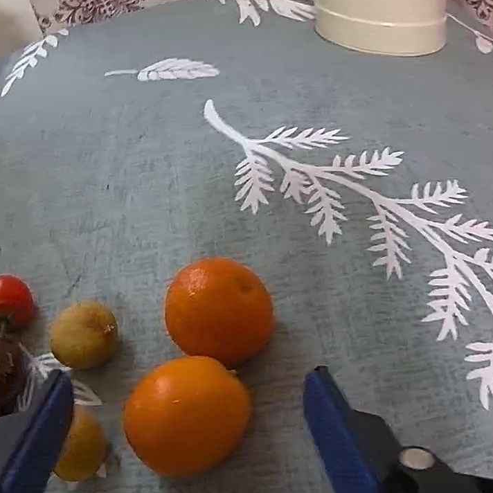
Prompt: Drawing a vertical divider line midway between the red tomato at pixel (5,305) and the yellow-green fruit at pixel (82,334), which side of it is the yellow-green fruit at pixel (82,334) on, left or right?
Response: right

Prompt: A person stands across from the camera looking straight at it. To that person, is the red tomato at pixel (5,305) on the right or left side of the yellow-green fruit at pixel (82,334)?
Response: right

